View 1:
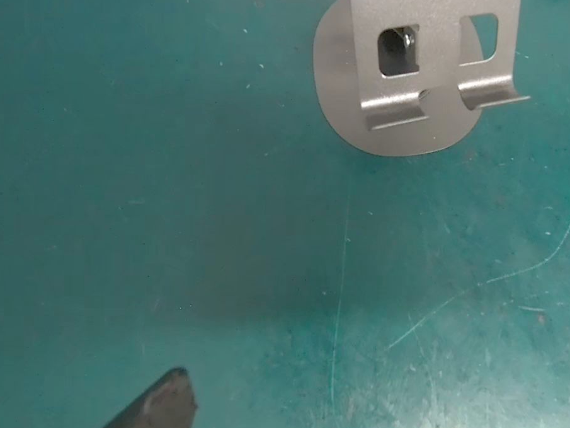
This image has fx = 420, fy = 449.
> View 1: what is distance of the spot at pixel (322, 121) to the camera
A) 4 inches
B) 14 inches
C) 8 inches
C) 8 inches
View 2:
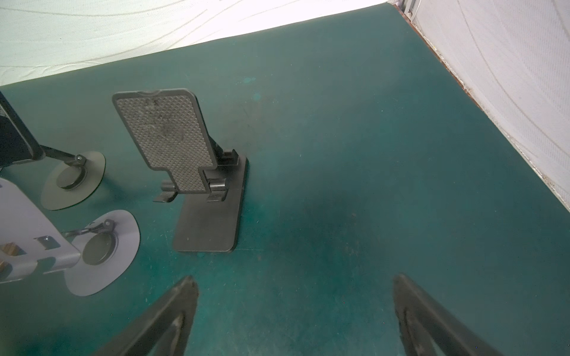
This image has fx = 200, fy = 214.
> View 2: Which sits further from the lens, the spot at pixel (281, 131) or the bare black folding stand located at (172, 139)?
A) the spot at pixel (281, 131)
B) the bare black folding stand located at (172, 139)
A) the spot at pixel (281, 131)
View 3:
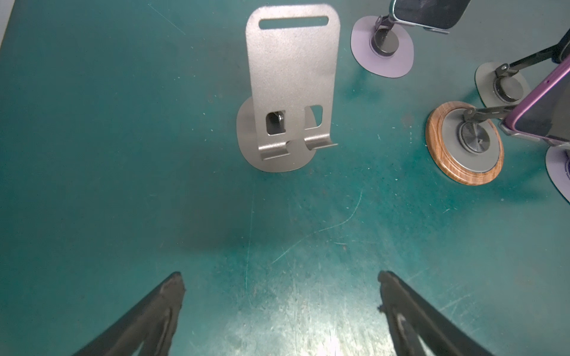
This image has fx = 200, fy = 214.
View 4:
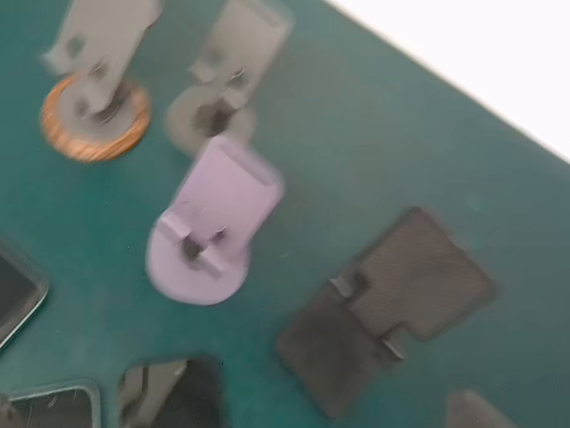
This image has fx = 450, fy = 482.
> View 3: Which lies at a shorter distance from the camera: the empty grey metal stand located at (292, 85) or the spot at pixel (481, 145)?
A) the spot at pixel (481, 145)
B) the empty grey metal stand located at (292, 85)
B) the empty grey metal stand located at (292, 85)
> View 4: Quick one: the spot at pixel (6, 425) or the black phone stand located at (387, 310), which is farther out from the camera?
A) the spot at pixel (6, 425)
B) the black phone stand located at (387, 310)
B) the black phone stand located at (387, 310)
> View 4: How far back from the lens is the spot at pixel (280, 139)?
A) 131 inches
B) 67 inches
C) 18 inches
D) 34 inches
C) 18 inches
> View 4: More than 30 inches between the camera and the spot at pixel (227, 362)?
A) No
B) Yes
A) No
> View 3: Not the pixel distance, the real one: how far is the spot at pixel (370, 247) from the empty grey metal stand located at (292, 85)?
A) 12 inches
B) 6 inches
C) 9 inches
B) 6 inches
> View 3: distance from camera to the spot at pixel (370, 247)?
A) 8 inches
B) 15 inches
A) 8 inches
